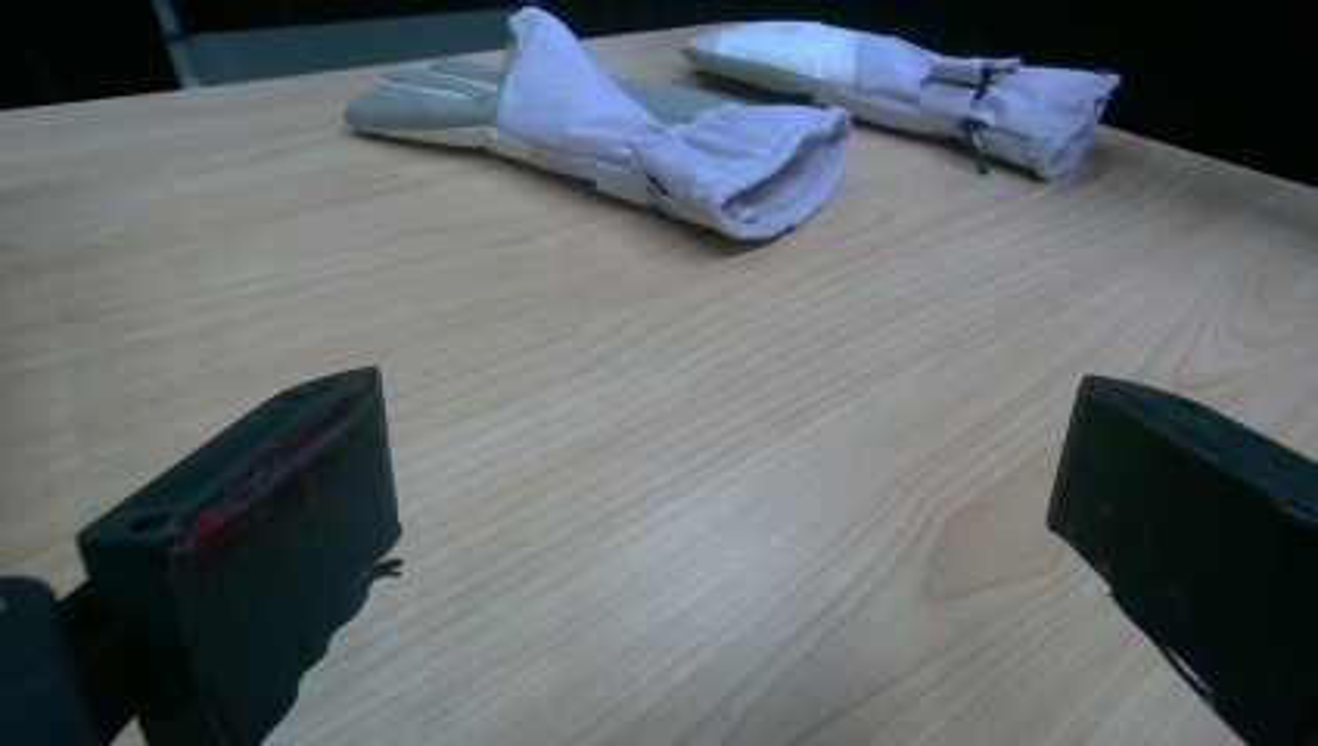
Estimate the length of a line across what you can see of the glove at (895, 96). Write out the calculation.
Real size: about 22.9 cm
Endpoints: (692, 62), (1093, 131)
Size in the image = sqrt((1093 - 692)^2 + (131 - 62)^2) = 407 px
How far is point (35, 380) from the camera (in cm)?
19.2
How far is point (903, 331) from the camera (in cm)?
23.1
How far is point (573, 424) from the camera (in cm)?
18.7
